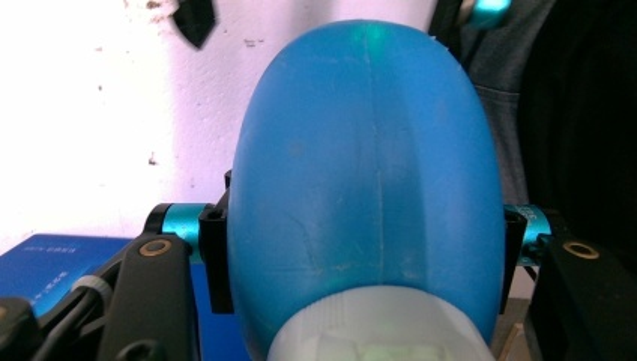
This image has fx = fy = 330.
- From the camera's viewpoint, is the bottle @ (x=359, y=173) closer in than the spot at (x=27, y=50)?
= yes
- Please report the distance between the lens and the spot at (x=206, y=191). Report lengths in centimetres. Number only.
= 32.1
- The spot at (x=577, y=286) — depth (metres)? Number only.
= 0.062
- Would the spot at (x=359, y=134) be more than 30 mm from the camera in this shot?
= yes
